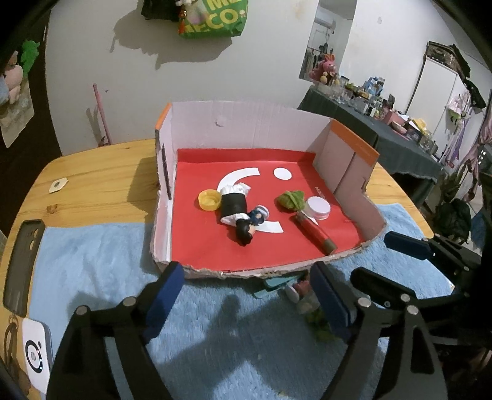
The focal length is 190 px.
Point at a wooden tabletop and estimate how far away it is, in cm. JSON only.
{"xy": [101, 182], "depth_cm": 25.6}
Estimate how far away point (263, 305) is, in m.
0.17
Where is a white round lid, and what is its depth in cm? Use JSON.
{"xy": [318, 208], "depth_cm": 25.6}
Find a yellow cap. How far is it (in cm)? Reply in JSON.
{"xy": [210, 199], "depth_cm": 24.4}
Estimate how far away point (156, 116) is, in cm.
98.4
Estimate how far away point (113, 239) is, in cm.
18.7
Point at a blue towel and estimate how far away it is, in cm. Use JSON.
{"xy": [92, 258], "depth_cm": 16.4}
